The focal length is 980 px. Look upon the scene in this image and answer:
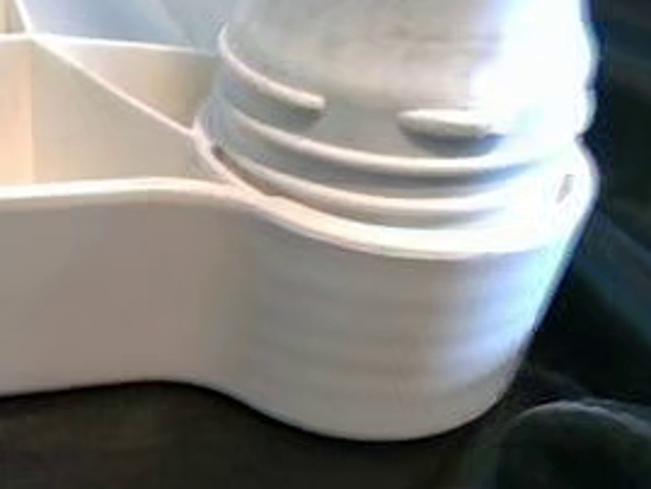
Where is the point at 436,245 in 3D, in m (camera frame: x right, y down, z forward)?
(0.013, 0.000, 0.122)

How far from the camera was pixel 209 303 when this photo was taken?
0.417 ft

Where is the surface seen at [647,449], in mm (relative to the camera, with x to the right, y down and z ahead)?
(26, 17, 84)

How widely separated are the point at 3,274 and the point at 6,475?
0.028m

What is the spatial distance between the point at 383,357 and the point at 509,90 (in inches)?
1.42

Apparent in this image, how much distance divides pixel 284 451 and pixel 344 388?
0.041 ft

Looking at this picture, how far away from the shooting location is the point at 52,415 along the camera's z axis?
5.16 inches

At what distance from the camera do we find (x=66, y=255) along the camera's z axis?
11.5 centimetres

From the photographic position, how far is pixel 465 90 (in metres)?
0.119

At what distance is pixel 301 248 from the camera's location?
0.118 metres

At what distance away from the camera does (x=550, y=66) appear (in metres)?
0.124

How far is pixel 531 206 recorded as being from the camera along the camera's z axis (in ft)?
0.419

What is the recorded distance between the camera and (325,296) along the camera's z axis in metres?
0.125

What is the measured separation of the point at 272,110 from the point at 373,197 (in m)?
0.016

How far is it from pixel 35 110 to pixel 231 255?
4.2 centimetres

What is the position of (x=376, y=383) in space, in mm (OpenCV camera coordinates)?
(7, 19, 133)

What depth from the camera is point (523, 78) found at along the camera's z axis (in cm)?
12.2

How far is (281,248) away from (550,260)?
0.037m
